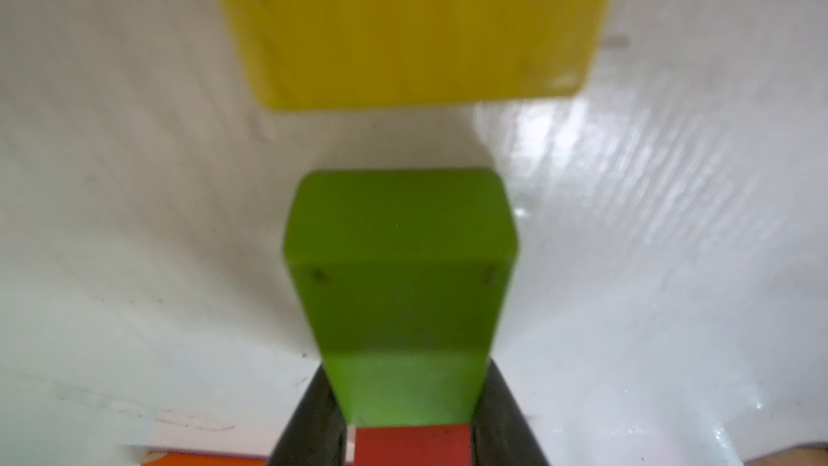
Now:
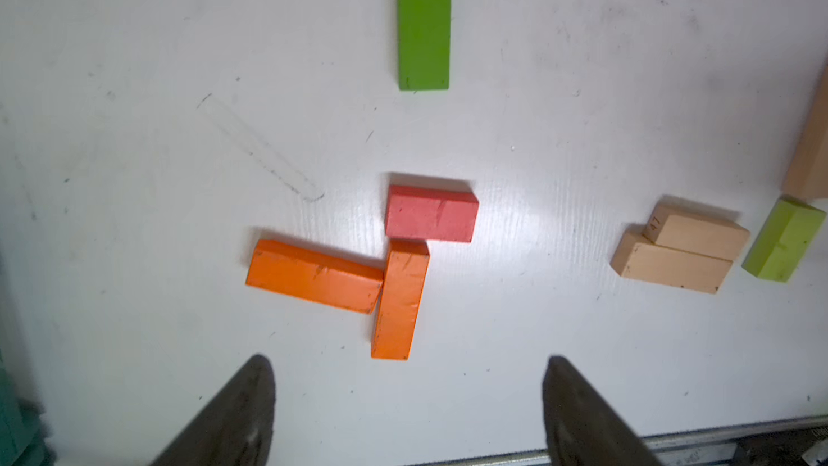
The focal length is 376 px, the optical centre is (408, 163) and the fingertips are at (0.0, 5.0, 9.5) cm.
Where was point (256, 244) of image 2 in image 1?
[145, 458]
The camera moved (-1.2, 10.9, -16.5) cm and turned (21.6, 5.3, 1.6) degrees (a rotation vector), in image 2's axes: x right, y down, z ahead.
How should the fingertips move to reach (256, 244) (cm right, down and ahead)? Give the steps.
Match in image 1: (145, 458)
Lens distortion: small
With the camera's turn undone = (145, 458) rotated by (-21.6, -5.3, -1.6) degrees = (-83, 890)
Shift in y = 890 - 244 = 646 px
Pixels from centre = 890 - 163 = 727 px
Depth = (focal length * move down - pixels from centre * move ahead) / shift = (376 * 10.9 - 727 * (-16.5)) / 646 = (4098.4 - (-11995.5)) / 646 = 16093.9 / 646 = 24.9 cm
Right of the camera ≈ -10.0 cm
Down from the camera ≈ 5.0 cm
Offset = (right, down, depth) - fingertips = (-10.0, 5.0, 24.9) - (0.0, 5.0, 9.5) = (-10.0, 0.0, 15.4) cm
Would the fingertips close on that exact spot? no
